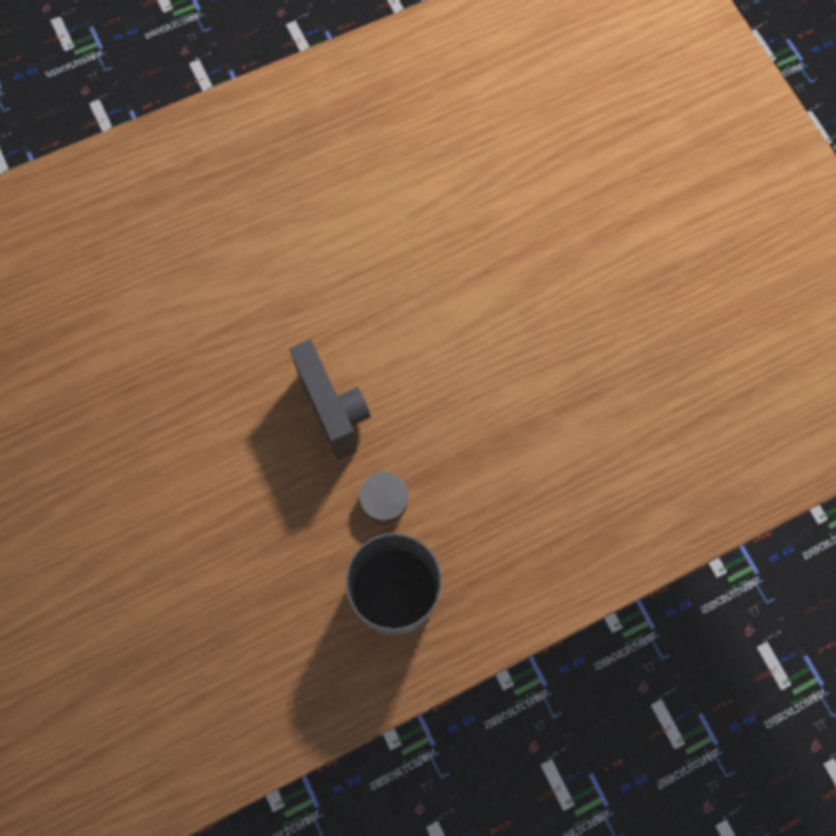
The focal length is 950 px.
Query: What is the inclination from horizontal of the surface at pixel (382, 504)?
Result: 0°
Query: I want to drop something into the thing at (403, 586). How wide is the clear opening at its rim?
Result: 8.9 cm
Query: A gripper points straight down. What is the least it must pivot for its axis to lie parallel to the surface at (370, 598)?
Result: 90°
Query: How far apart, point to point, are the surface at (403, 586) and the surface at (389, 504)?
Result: 8.9 cm
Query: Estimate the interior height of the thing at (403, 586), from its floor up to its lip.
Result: 10.9 cm
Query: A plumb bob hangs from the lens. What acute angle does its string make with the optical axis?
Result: 15°
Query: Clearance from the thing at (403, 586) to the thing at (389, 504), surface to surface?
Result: 2.8 cm
